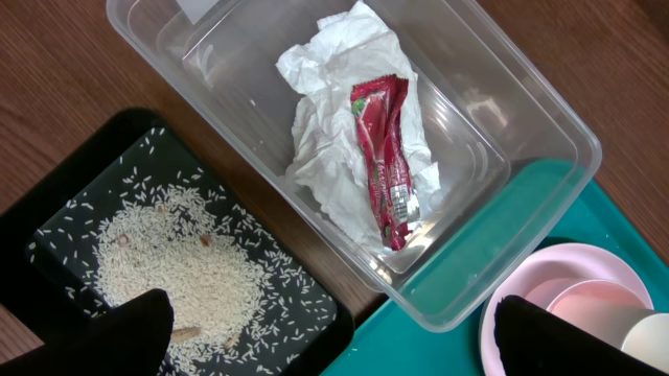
finger-to-black tray at (85,181) gap:
30.3 cm
jaw tip to the teal tray at (393,349) distance:
27.2 cm
